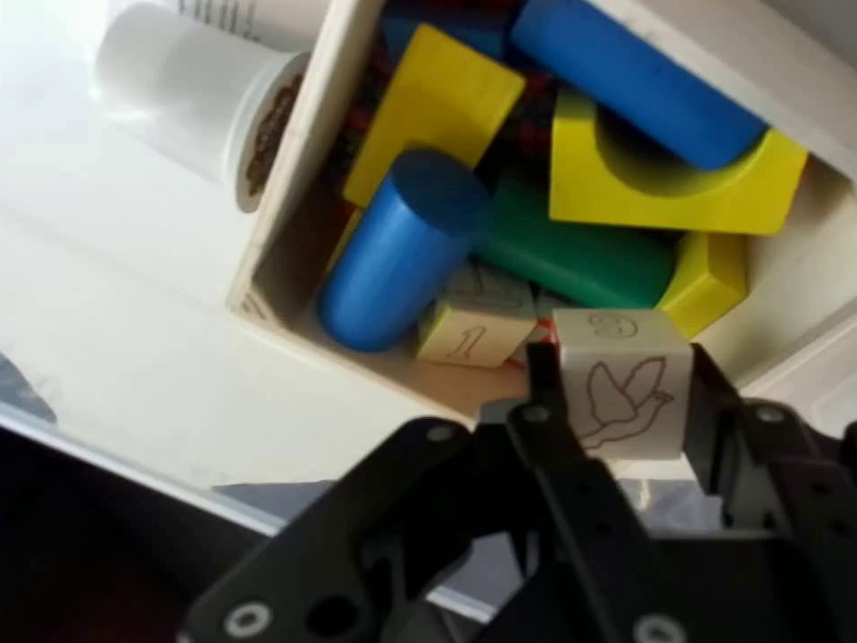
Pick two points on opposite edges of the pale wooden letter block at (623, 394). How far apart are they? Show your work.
True size ≈ 3.7 cm
Edge pixels: (623, 310), (623, 461)
Size in pixels = 461 − 310 = 151 px
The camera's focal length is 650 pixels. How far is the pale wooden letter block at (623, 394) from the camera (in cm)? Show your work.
Depth = focal length × true size ÷ size in pixels = 650 × 3.7 ÷ 151 = 15.9 cm
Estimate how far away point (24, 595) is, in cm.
87.1
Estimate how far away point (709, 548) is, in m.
0.09
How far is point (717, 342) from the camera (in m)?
0.19
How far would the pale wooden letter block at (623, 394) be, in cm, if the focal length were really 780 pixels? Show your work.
Depth = focal length × true size ÷ size in pixels = 780 × 3.7 ÷ 151 = 19.1 cm
